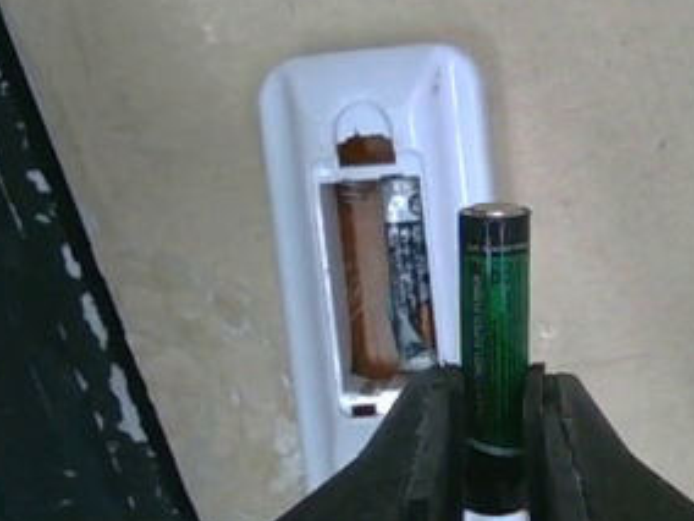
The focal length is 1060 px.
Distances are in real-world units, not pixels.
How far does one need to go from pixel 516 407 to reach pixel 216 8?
0.516 ft

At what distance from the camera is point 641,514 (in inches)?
3.37

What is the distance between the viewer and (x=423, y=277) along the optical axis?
228 millimetres

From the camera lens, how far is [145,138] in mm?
257

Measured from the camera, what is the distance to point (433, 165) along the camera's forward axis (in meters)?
0.221

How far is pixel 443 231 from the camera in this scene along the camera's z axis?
22.2 centimetres

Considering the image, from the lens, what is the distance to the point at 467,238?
13.9 cm

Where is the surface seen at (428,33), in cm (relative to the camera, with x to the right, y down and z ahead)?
(1.9, -5.1, 23.7)

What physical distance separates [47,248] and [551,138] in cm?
12.2

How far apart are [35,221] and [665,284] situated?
0.148 metres

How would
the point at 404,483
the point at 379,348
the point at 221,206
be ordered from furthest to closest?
the point at 221,206
the point at 379,348
the point at 404,483

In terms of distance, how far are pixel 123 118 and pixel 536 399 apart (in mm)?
162

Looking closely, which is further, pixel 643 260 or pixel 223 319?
pixel 223 319

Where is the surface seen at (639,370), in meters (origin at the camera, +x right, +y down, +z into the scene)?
(0.067, 0.025, 0.239)

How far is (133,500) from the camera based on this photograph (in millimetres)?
270

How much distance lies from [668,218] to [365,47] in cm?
7.9

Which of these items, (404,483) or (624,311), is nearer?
(404,483)

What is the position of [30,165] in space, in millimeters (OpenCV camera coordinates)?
(-73, -23, 263)

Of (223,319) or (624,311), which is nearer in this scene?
(624,311)

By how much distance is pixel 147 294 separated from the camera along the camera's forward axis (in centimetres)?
26.3

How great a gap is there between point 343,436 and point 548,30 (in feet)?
0.327

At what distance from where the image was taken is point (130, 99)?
0.840 feet

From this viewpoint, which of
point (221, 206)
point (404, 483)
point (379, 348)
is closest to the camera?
point (404, 483)
